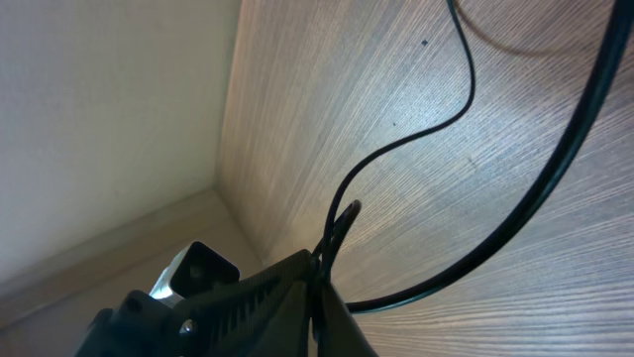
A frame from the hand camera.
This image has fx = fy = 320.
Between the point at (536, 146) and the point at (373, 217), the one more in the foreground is the point at (536, 146).
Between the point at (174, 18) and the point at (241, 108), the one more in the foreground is the point at (174, 18).
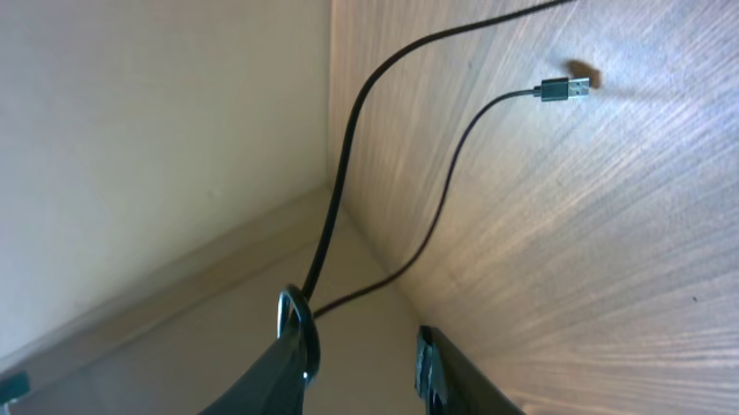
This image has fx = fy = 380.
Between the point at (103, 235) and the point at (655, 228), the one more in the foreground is the point at (655, 228).
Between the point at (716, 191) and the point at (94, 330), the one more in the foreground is the point at (716, 191).
